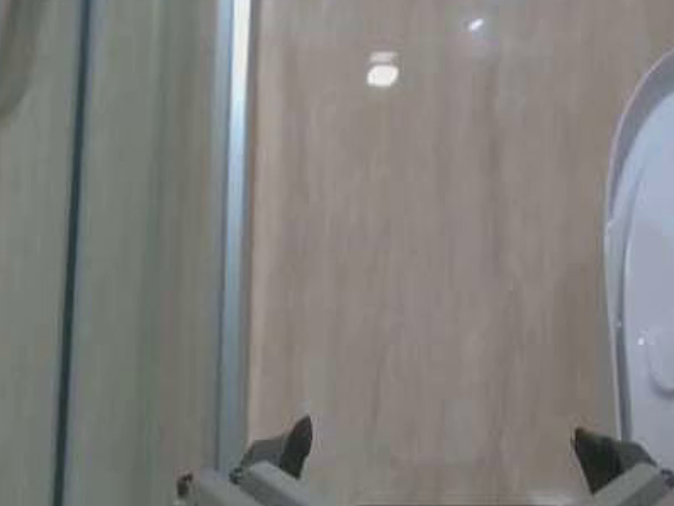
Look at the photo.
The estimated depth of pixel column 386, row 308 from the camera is 0.76 m.
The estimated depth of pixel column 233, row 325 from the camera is 0.75 m.
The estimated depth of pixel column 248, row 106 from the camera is 0.79 m.
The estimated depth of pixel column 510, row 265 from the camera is 0.75 m.
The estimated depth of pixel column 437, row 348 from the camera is 0.74 m.
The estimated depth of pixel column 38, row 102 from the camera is 0.81 m.
